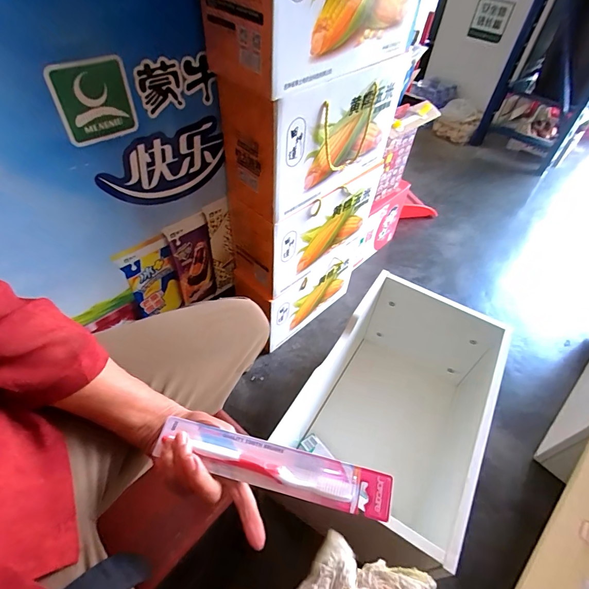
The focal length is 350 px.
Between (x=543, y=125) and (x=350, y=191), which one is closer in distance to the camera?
(x=350, y=191)

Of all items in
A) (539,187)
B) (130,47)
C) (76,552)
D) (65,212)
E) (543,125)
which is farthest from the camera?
(543,125)

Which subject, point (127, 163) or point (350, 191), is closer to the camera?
point (127, 163)

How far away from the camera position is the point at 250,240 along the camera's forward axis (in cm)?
73.5

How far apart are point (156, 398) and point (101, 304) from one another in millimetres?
330

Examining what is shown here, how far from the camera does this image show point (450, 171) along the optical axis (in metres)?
1.65

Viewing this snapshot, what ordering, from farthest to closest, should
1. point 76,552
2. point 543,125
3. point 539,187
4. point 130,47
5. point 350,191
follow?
point 543,125 > point 539,187 > point 350,191 > point 130,47 > point 76,552

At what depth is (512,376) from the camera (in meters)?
0.97

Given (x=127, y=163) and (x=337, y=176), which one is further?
(x=337, y=176)

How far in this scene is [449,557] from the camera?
0.46 meters

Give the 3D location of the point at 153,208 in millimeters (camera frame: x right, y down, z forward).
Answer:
(-242, -147, 607)

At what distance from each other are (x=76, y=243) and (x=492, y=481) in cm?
95.2

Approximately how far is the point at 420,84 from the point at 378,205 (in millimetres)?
1069

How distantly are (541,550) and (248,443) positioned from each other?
389mm

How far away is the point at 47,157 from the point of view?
461mm

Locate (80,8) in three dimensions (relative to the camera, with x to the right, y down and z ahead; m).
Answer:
(-0.238, -0.317, 0.393)

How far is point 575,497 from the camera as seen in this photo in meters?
0.47

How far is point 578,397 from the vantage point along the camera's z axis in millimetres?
911

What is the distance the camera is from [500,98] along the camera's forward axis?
1539 millimetres

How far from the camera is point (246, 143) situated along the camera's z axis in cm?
58.2

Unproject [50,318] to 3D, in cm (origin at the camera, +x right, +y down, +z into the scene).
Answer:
(-23.5, 2.3, 34.1)

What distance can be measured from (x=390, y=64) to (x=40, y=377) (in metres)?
0.67

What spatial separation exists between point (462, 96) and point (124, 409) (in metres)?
1.88
